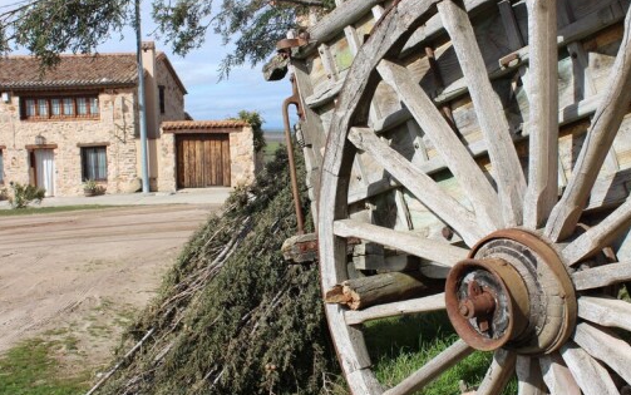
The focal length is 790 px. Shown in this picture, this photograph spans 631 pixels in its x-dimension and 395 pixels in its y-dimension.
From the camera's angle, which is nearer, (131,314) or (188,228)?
(131,314)

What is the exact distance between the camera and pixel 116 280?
9.21 meters

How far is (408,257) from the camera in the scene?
345 centimetres

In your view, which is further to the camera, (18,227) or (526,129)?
(18,227)

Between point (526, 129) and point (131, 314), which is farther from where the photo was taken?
point (131, 314)

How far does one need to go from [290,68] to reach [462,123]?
1.05 m

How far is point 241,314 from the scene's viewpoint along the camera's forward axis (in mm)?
4785

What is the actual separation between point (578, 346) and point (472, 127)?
3.12ft

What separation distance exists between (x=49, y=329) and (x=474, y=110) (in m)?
5.69

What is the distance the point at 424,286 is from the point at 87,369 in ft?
12.1

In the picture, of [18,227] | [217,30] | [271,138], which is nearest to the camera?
[217,30]

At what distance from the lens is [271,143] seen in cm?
3590

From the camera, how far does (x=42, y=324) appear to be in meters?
7.58

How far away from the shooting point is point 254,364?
4.65 meters

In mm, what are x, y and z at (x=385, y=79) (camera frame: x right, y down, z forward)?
(261, -438, 2923)

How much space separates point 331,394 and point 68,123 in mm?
27350

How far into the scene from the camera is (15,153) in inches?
1189

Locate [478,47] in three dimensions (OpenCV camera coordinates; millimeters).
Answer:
(578, -533, 2776)

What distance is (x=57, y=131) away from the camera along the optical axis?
99.1 feet

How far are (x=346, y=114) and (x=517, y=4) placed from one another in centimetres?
79

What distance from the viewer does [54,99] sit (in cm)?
3026

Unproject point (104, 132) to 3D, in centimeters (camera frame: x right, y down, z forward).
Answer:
(-793, -246, 2990)

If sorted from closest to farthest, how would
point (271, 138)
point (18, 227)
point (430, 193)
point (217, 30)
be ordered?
point (430, 193) → point (217, 30) → point (18, 227) → point (271, 138)
